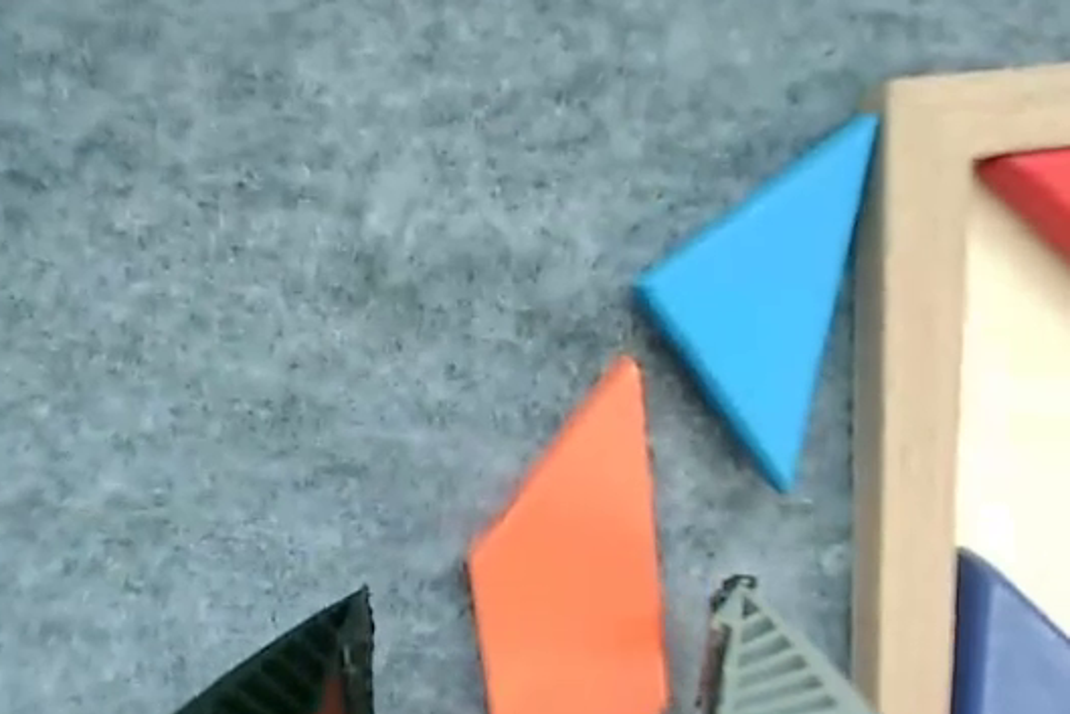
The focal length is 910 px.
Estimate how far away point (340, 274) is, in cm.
12.6
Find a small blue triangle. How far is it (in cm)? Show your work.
Position in the image: (743, 294)
Edges: (662, 262), (835, 305)
Apparent size = sqrt((835 - 662)^2 + (305 - 262)^2) = 178 px
Physical size: about 2.2 cm
Distance from the camera = focal length * physical size / apparent size = 910 * 2.2 / 178 = 11.2 cm
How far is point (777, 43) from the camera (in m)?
0.118
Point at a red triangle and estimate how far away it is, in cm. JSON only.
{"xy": [1032, 181], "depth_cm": 11.1}
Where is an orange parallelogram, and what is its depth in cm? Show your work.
Position in the image: (565, 575)
Edges: (477, 621), (661, 606)
Apparent size = sqrt((661 - 477)^2 + (621 - 606)^2) = 185 px
Physical size: about 2.6 cm
Distance from the camera = focal length * physical size / apparent size = 910 * 2.6 / 185 = 12.8 cm
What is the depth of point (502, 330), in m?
0.127
